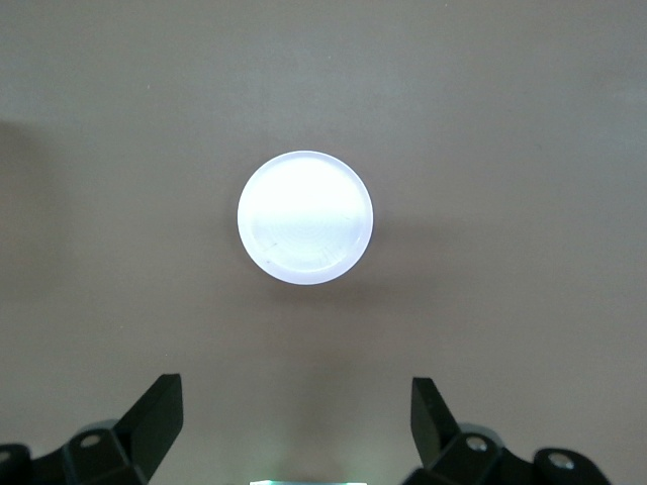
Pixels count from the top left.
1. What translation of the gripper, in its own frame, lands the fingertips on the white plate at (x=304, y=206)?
left 0.6 inches, up 2.6 inches and forward 15.4 inches
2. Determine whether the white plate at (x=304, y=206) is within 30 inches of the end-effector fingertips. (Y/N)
Y
